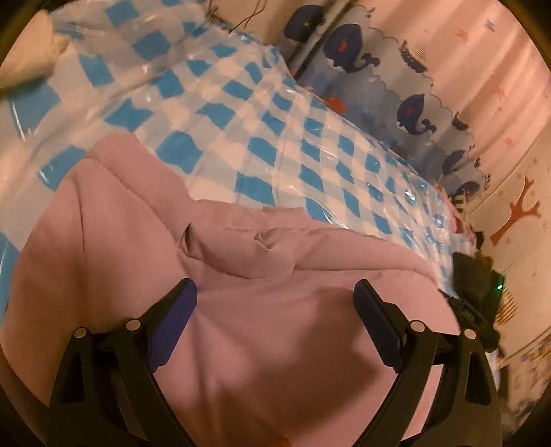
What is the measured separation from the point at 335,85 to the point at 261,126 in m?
0.602

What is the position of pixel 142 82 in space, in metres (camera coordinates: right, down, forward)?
(-0.188, -0.205, 0.209)

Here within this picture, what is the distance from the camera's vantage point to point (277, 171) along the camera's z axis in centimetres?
34.7

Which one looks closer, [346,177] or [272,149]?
[272,149]

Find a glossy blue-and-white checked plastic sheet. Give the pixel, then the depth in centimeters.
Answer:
(240, 113), 34.6 centimeters

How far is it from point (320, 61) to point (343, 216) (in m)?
0.661

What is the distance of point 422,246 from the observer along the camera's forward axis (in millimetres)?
522

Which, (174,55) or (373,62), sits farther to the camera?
(373,62)

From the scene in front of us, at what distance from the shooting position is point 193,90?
292mm

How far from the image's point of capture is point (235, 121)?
330 millimetres

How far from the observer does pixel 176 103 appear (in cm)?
25.4

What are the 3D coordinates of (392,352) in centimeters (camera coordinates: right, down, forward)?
(5.0, 5.3, 6.6)

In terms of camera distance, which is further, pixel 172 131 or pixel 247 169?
pixel 247 169

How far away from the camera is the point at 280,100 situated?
18.70 inches

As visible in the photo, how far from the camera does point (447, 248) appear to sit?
0.684 metres

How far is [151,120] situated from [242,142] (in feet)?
0.511

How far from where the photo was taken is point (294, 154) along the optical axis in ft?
1.361

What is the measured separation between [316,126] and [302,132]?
78mm
